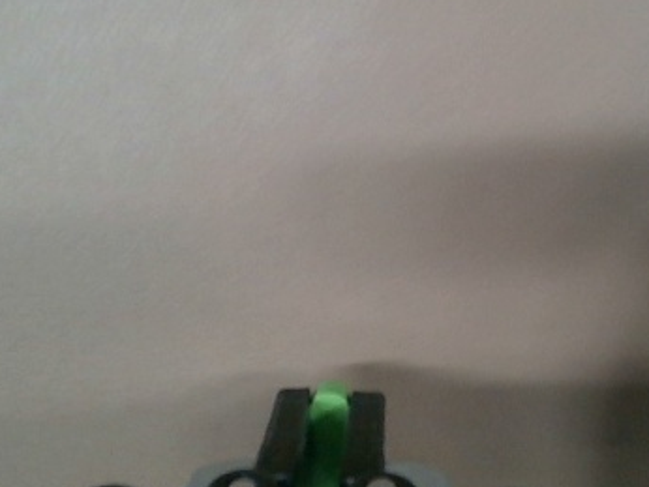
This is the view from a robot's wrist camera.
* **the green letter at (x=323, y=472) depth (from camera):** 16 cm.
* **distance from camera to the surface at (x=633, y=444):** 17 cm.
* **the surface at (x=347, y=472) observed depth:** 13 cm.
